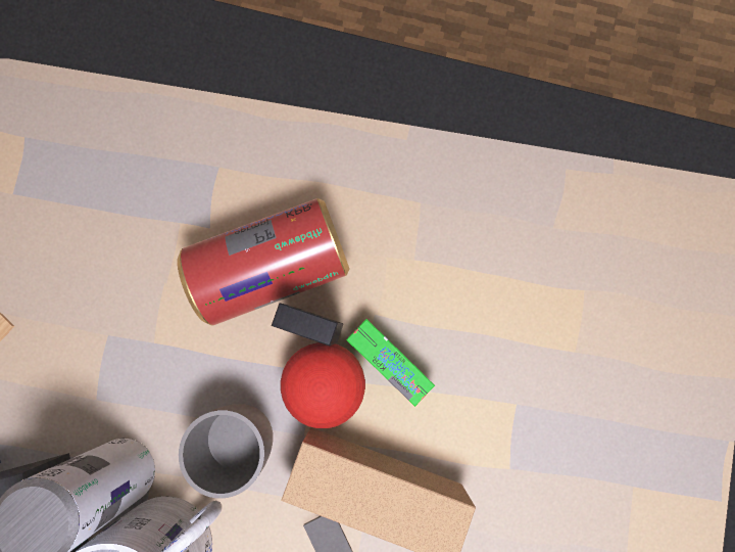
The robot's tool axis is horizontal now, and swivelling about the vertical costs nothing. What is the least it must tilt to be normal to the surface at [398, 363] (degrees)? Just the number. 90
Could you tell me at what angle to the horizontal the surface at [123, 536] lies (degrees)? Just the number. 90
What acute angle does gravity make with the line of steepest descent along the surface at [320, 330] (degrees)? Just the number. 90
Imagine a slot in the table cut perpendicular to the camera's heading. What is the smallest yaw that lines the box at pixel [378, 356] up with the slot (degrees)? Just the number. 44
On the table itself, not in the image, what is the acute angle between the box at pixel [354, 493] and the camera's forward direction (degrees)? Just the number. 70
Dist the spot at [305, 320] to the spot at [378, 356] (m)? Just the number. 0.085
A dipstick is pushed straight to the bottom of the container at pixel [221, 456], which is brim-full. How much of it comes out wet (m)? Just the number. 0.056
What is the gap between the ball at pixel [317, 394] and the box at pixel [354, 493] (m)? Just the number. 0.007
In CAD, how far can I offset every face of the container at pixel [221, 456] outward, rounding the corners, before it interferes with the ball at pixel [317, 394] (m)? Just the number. 0.021
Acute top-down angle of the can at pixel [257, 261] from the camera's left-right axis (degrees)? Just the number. 21
